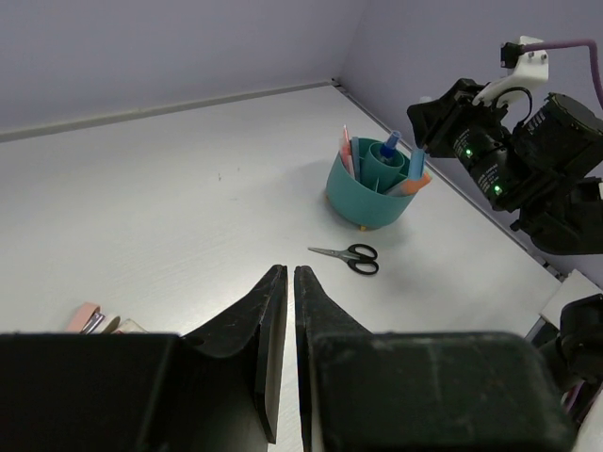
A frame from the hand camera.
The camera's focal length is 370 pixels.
What is the depth gap between the gripper fingertips and the scissors, along the approach direction only? Roughly is fine. Say it as you would aloud. Ten inches
Determine the left-right offset of the scissors from the fingertips. Roughly is fine. Say it as you would aloud. Three inches right
